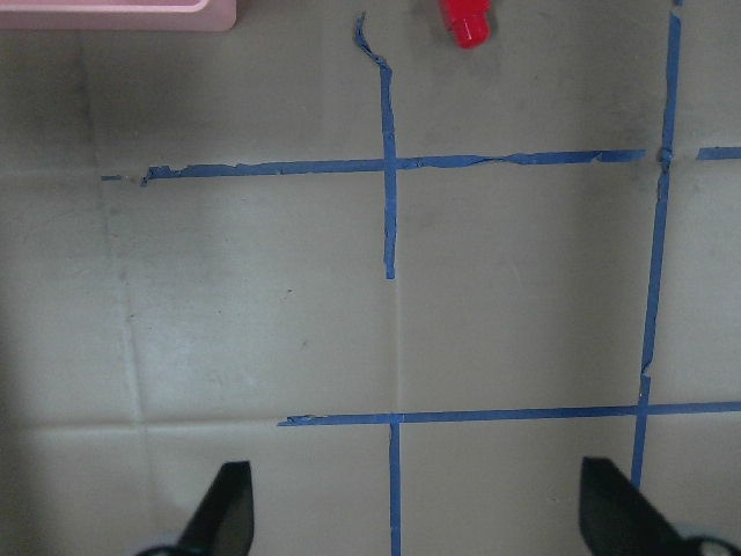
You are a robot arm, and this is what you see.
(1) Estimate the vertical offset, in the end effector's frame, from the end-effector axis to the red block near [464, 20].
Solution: Up: 8.9 in
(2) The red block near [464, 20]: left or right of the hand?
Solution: Right
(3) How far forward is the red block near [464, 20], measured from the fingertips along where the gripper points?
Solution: 10.9 in
